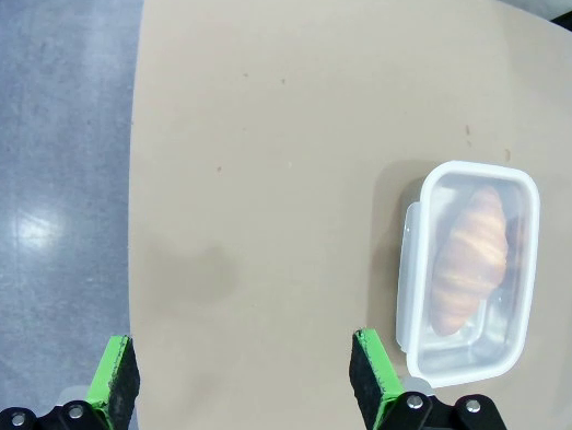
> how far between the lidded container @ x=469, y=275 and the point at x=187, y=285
about 10.8 inches
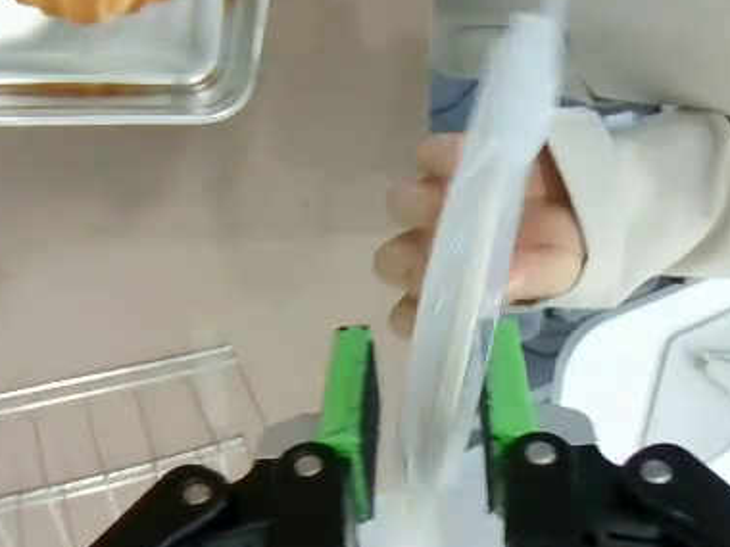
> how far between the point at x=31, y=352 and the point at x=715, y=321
about 29.8 inches
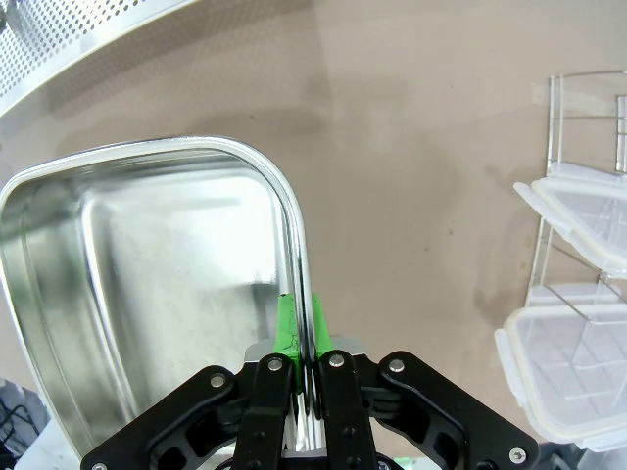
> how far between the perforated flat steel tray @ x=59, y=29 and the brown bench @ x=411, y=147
about 16.6 inches
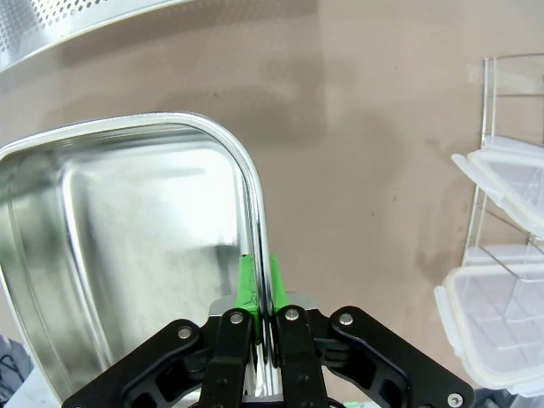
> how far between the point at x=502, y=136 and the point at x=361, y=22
about 7.0 inches
